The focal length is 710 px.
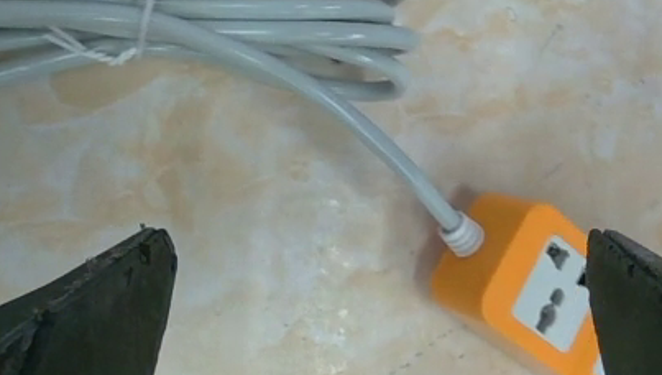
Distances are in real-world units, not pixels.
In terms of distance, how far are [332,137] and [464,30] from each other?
0.235ft

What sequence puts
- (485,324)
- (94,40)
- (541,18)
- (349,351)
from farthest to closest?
1. (541,18)
2. (349,351)
3. (485,324)
4. (94,40)

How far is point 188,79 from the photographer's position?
0.244 m

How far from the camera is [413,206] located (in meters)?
0.277

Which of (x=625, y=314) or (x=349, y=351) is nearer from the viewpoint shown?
(x=625, y=314)

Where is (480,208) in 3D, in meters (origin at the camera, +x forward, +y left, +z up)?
(0.264, -0.056, -0.008)

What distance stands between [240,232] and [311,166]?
0.114 feet

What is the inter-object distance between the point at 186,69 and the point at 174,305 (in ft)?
0.262

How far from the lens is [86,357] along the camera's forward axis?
110 millimetres

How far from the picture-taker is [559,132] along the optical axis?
0.301 metres

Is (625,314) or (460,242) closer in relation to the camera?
(625,314)

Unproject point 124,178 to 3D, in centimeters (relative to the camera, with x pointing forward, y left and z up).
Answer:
(23.8, 6.8, 0.3)

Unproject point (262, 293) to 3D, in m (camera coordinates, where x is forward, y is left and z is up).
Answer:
(0.257, 0.024, -0.038)

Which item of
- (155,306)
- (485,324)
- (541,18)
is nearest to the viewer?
(155,306)

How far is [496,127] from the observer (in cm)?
28.9

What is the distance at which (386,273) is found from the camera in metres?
0.274

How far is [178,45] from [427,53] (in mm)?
106

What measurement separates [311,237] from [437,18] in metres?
0.099

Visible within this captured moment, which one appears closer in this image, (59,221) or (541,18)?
(59,221)

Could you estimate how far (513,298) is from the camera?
245 mm

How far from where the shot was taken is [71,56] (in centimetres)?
21.9

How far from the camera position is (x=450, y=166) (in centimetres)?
28.2

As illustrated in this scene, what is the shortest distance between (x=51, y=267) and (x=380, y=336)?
120 millimetres
